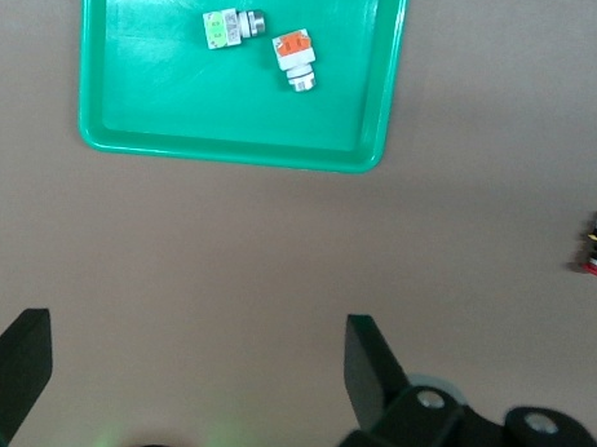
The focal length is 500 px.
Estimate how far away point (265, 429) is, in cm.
67.2
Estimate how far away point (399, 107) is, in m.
0.57
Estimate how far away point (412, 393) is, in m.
0.11
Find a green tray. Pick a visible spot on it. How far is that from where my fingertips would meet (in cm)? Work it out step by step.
Where the fingertips would meet: pixel (198, 343), depth ≈ 16.4 cm
Green tray: pixel (167, 96), depth ≈ 56.3 cm
Ahead = object depth − fingertip depth = 56.3 − 16.4 = 39.9 cm
Right of the fingertips ≈ -6.0 cm
Down from the fingertips ≈ -12.7 cm
Straight-line distance = √(ahead² + right² + down²) = √(39.9² + (-6.0)² + (-12.7)²) = 42.3 cm
